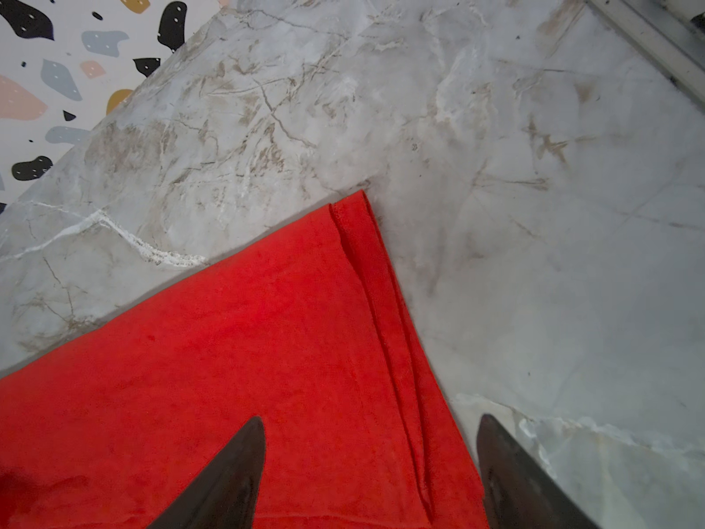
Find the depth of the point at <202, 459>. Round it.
Roughly 21 cm
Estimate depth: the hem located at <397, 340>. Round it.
Roughly 17 cm
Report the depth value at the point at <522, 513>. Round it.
Roughly 7 cm
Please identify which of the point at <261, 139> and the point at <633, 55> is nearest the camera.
The point at <633, 55>
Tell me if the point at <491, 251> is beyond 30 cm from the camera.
No
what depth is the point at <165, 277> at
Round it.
Roughly 26 cm
